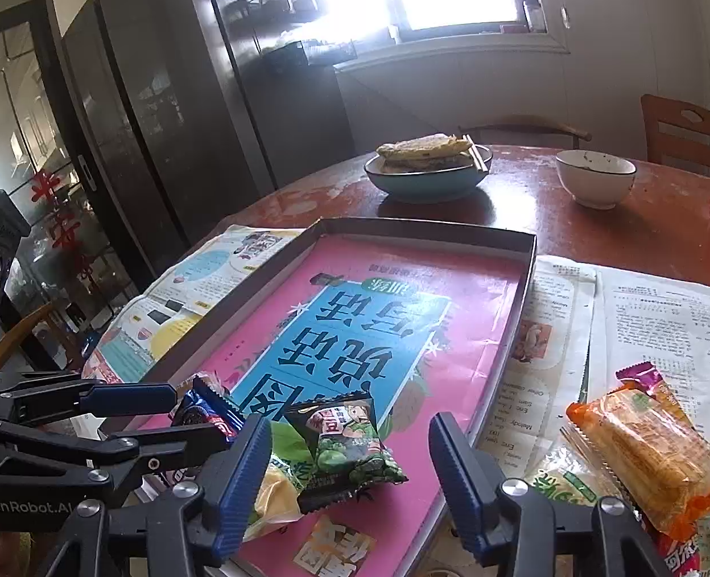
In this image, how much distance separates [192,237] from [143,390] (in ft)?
3.93

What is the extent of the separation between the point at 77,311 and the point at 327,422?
1554 mm

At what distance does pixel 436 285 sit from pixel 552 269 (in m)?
0.11

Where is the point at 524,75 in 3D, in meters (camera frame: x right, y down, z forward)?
(0.606, -0.793, 0.991)

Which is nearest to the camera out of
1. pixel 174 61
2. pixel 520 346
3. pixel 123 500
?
pixel 123 500

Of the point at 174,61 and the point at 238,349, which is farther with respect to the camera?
the point at 174,61

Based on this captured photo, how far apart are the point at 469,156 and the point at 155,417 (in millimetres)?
468

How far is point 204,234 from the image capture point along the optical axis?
46.20 inches

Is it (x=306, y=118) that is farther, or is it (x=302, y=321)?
(x=306, y=118)

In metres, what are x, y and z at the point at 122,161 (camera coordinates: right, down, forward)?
(-1.001, -0.586, 1.207)

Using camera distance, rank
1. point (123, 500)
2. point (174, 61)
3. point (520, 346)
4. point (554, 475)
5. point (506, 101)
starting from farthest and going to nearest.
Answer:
point (506, 101) → point (174, 61) → point (520, 346) → point (554, 475) → point (123, 500)

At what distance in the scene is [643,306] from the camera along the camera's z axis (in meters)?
0.21

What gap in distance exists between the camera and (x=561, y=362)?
0.20 m

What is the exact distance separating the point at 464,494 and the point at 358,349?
16.8 cm

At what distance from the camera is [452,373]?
203mm

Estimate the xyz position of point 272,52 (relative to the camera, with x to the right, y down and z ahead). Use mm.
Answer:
(-243, -727, 869)

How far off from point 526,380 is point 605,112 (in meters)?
1.28

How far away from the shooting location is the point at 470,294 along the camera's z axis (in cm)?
26.0

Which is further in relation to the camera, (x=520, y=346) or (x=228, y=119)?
(x=228, y=119)

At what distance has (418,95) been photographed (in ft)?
3.97

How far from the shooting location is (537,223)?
0.36 m

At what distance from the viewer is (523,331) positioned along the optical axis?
9.06 inches

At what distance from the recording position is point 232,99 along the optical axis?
82.8 centimetres
